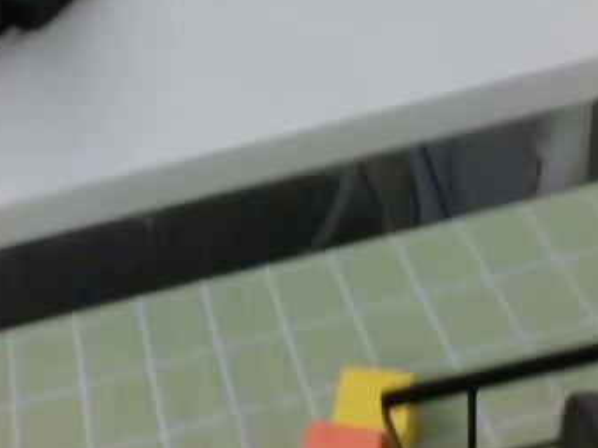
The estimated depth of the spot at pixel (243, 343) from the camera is 60.5cm.
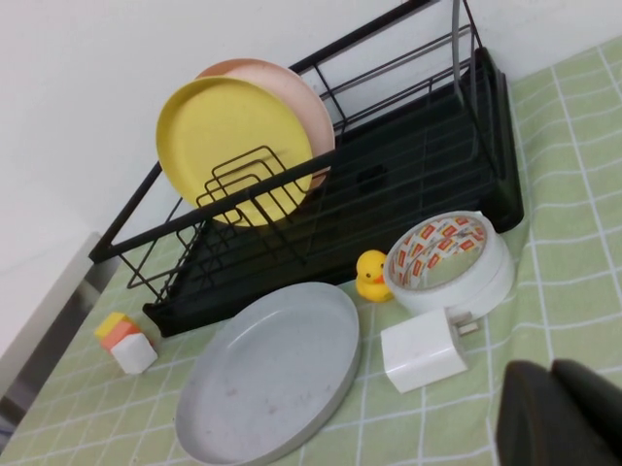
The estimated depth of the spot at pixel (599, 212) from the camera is 45.7cm.
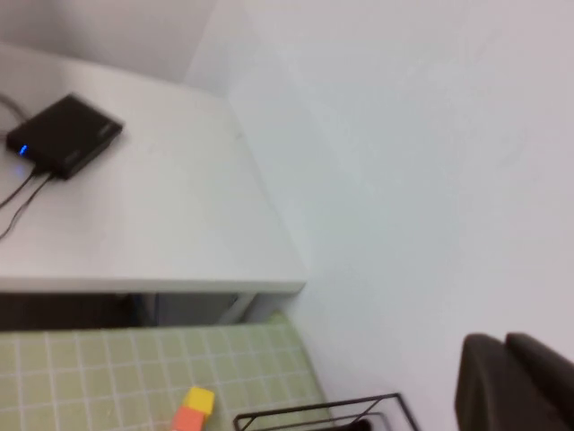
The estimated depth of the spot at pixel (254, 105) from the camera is 124.0cm.
